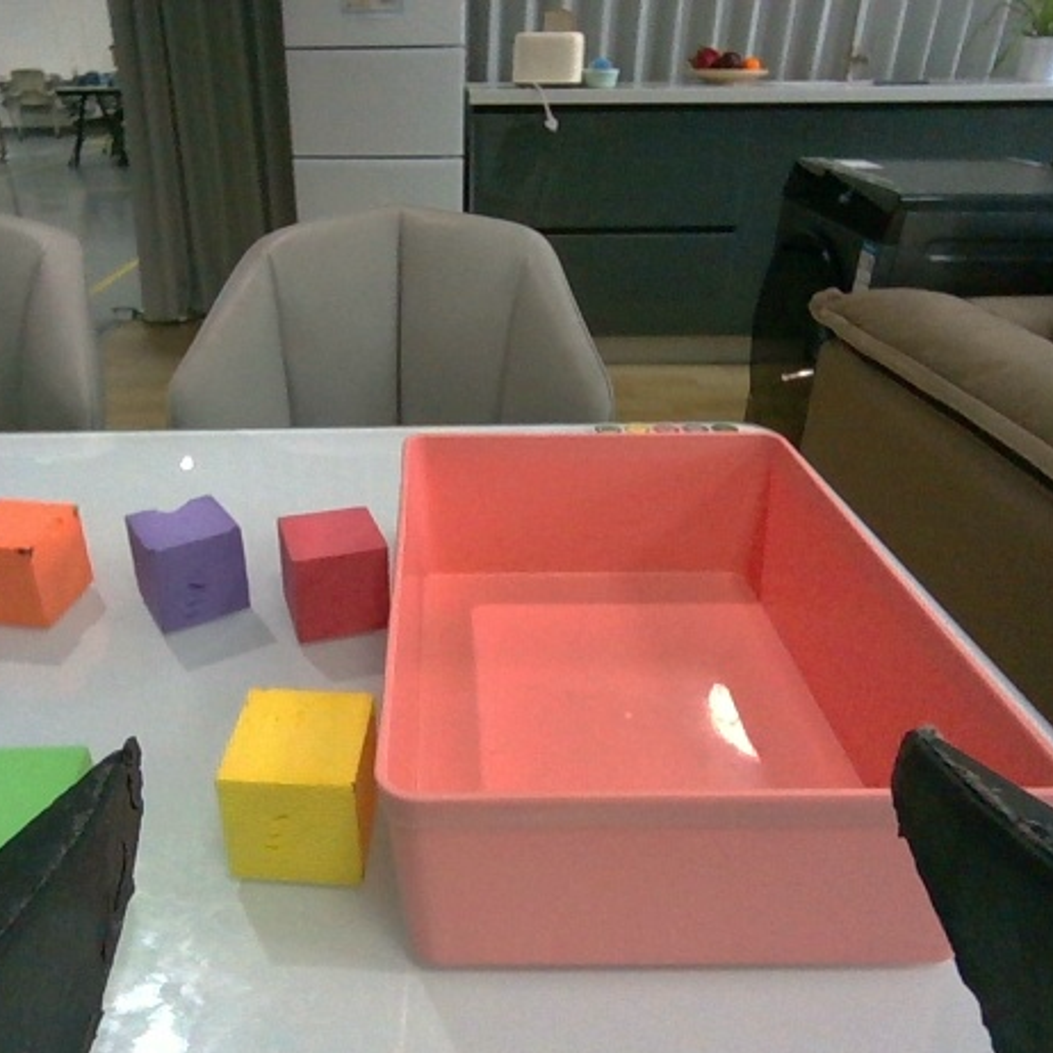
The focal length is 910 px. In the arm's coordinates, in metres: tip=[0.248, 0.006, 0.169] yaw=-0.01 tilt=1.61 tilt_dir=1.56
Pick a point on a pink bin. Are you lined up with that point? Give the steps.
Pink bin: pixel (680, 867)
Where the gripper would land if it went straight down: below the picture
Offset right in the picture ~ 0.085 m
Offset up in the picture ~ 0.162 m
Picture right, in the arm's axes = (cos(yaw), sin(yaw)) = (cos(-0.01), sin(-0.01)) = (1.000, -0.010)
Picture up, in the arm's axes = (-sin(yaw), cos(yaw)) = (0.010, 1.000)
Move = offset right * picture right + offset up * picture up = 0.085 * (1.000, -0.010) + 0.162 * (0.010, 1.000) = (0.087, 0.161) m
Target = tip + move = (0.248, 0.006) + (0.087, 0.161) = (0.335, 0.167) m
Length of the move = sqrt(0.087**2 + 0.161**2) = 0.183 m
Lined up (within 0.02 m)? 0.183 >= 0.02, so no
